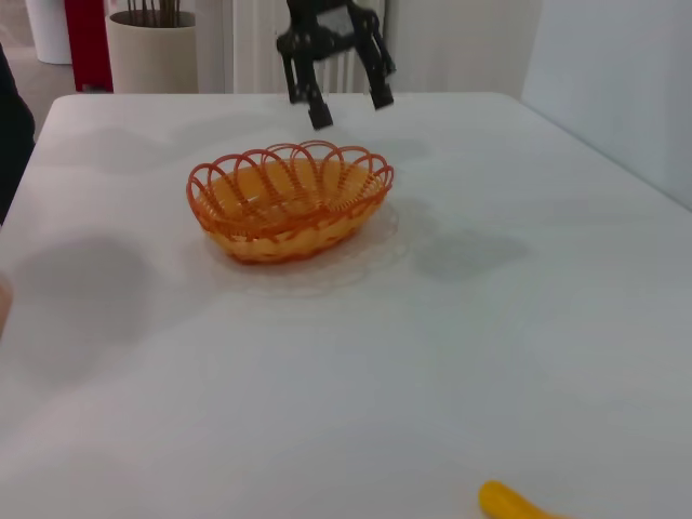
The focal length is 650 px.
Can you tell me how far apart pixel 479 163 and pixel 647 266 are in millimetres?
218

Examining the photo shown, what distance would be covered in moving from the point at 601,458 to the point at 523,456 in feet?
0.123

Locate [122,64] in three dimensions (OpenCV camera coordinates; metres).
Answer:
(-0.769, -0.658, 2.209)

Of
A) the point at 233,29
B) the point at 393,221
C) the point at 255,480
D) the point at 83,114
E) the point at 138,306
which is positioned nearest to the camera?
the point at 255,480

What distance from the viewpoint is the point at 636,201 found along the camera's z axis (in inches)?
23.63

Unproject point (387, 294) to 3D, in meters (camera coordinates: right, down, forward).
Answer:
(0.023, 0.022, 0.434)

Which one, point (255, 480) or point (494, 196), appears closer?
point (255, 480)

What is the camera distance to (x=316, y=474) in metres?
0.299

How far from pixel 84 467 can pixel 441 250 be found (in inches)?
11.44

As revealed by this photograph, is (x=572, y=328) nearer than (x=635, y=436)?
No

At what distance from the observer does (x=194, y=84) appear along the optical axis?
2.351m

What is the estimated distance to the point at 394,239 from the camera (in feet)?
1.659

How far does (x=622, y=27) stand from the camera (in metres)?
0.677

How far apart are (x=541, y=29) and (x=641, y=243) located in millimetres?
413

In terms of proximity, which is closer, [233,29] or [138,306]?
[138,306]

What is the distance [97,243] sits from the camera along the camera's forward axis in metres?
0.473

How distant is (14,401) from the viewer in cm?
32.9

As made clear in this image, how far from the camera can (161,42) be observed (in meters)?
2.196

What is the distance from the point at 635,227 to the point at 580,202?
0.056 metres

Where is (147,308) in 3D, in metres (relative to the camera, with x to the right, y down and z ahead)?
(-0.127, 0.029, 0.405)

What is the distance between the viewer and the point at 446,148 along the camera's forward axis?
0.697 m

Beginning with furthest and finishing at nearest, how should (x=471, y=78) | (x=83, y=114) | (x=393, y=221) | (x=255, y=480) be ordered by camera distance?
(x=471, y=78) > (x=83, y=114) > (x=393, y=221) > (x=255, y=480)

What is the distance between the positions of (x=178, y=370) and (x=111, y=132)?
404 millimetres
